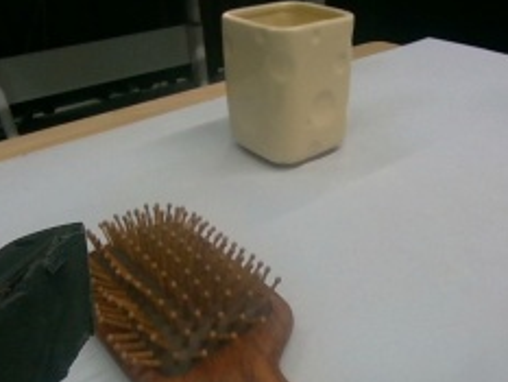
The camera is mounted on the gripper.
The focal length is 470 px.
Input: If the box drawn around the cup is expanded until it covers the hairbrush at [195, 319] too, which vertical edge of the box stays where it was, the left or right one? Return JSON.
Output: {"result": "right"}
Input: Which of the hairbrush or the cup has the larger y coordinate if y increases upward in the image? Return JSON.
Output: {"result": "the cup"}
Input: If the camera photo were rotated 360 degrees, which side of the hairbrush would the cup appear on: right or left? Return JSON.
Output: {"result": "right"}
